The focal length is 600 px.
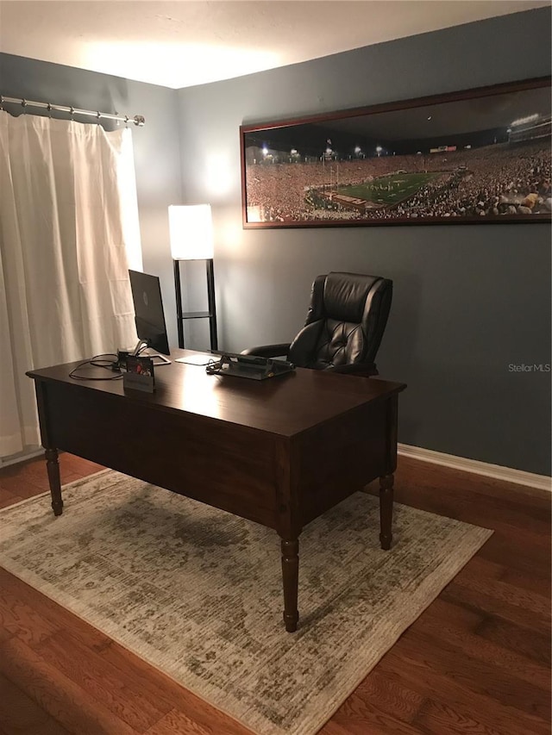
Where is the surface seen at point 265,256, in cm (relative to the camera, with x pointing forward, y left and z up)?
(407, 7, 75)

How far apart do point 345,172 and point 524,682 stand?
8.92ft

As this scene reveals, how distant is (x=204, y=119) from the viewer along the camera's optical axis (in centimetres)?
420

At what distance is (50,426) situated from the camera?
9.37 feet

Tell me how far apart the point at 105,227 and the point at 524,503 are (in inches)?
116

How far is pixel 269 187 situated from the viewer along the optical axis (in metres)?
3.94

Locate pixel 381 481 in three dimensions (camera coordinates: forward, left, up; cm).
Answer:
(249, -43, -47)

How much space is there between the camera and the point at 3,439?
353 centimetres

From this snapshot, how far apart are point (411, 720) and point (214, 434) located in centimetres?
107

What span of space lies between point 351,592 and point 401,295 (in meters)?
1.78

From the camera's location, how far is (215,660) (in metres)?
1.97

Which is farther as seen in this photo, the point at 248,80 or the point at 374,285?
the point at 248,80

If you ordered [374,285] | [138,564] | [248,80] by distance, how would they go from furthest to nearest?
[248,80], [374,285], [138,564]

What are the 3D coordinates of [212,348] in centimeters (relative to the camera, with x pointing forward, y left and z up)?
(429, 45, 13)

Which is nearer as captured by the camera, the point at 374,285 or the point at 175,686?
the point at 175,686

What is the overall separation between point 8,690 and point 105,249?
2700 mm

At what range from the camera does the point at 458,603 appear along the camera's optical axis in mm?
2234

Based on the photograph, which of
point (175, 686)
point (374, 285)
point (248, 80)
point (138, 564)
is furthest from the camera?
point (248, 80)

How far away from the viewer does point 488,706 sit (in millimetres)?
1775

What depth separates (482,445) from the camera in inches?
131

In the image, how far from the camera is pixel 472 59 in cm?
299

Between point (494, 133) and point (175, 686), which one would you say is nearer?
point (175, 686)

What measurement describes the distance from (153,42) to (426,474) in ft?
9.10
